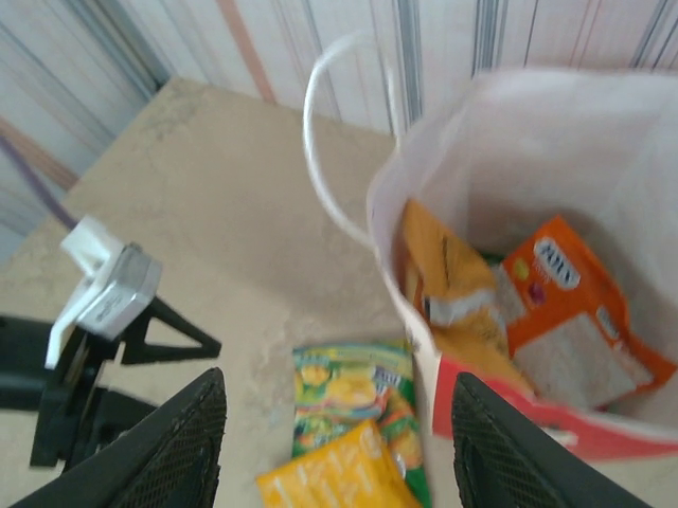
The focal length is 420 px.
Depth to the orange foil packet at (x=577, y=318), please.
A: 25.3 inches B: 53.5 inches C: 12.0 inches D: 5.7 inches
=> C
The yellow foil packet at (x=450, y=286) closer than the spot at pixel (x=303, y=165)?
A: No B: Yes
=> B
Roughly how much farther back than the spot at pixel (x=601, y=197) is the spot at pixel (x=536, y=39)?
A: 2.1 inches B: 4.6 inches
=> A
